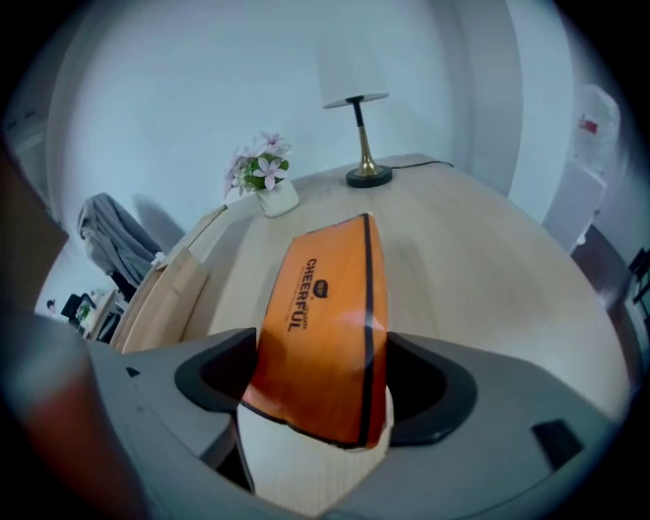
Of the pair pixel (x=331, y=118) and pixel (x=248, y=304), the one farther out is pixel (x=331, y=118).
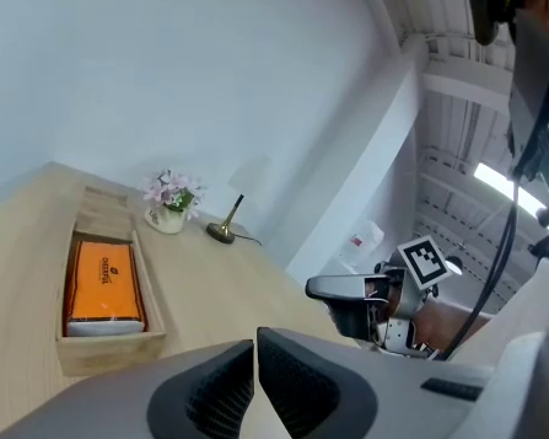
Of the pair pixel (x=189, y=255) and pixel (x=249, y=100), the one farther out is pixel (x=249, y=100).
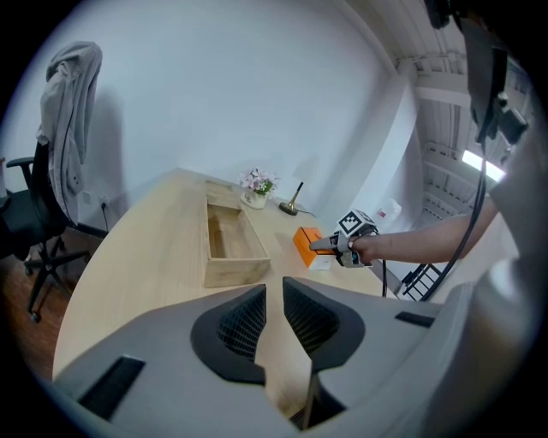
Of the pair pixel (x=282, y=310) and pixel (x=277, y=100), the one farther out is pixel (x=277, y=100).
